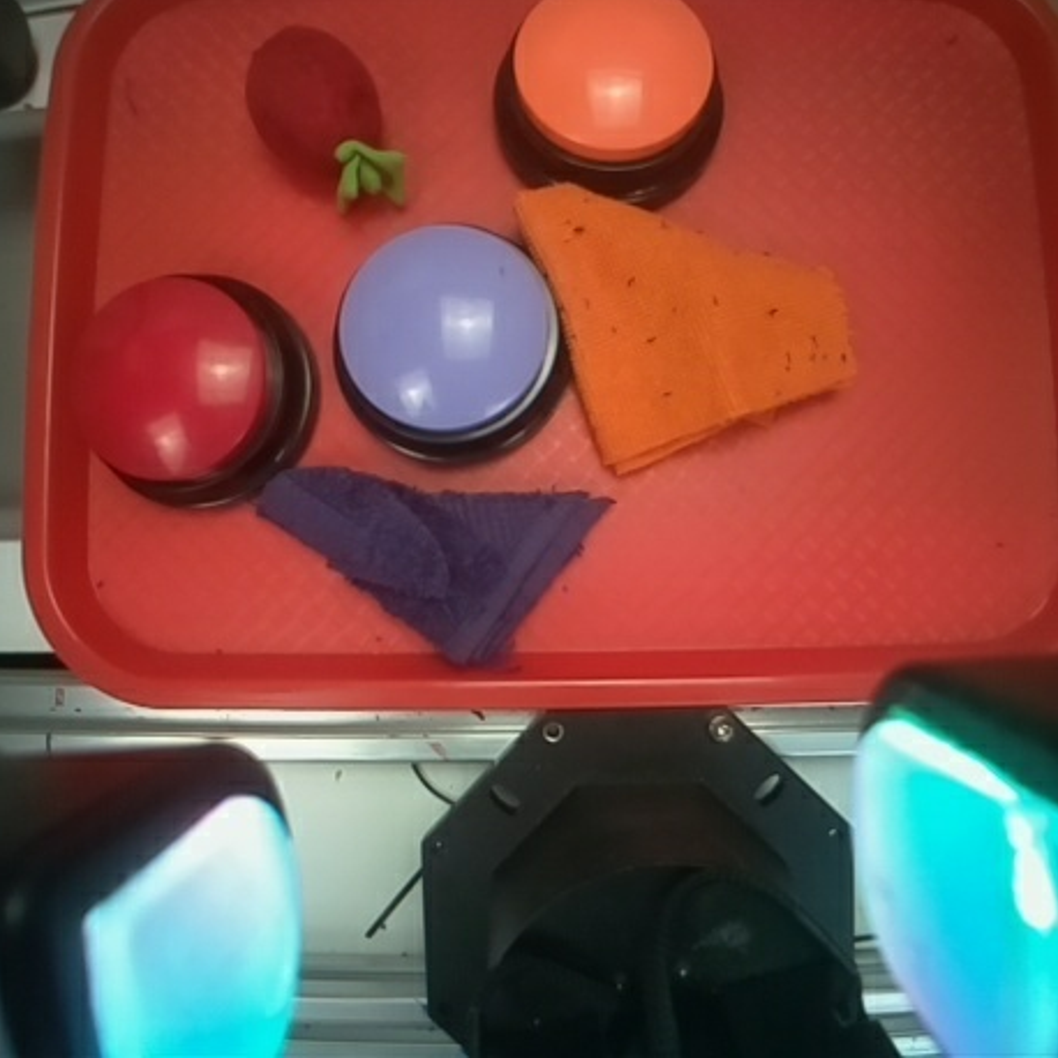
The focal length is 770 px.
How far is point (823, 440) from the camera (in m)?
0.317
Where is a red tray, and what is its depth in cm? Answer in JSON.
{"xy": [964, 576], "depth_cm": 31.5}
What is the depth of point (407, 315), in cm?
28.0
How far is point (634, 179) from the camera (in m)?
0.297
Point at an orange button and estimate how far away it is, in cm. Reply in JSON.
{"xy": [613, 70], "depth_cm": 28.0}
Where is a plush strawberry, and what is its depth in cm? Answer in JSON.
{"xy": [313, 93], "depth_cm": 28.4}
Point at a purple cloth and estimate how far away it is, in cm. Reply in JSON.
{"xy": [444, 546], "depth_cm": 29.8}
